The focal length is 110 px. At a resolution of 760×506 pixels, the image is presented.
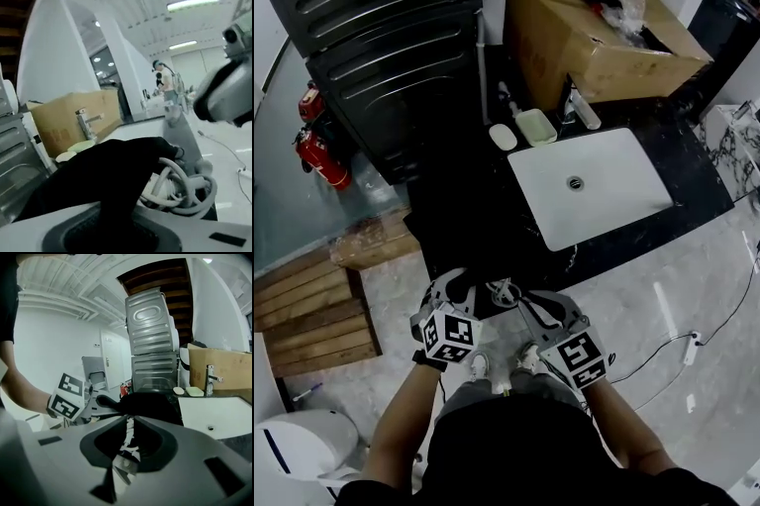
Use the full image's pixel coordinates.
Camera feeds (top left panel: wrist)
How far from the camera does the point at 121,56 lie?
1.79 m

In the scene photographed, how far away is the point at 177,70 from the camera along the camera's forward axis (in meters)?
5.46

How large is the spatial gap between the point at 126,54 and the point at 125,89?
58.1cm

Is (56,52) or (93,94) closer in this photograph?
(93,94)

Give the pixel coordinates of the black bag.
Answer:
[114, 172]

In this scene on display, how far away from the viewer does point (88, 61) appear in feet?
3.80

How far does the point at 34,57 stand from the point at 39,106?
1.31 m

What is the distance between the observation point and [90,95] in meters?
0.70

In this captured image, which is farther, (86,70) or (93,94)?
(86,70)

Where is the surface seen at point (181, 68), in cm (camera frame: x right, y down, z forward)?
(273.6, -285.4, 536.4)

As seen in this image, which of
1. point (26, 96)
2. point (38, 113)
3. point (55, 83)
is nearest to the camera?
point (38, 113)

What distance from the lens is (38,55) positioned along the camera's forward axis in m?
1.24

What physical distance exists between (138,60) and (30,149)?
440.9cm

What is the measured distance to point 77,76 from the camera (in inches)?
46.68

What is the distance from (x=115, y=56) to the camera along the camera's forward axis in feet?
5.96

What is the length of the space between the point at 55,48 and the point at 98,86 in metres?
0.77

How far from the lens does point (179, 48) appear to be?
5.00m

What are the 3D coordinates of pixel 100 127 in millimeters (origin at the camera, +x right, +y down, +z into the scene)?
(-170, 11, 758)
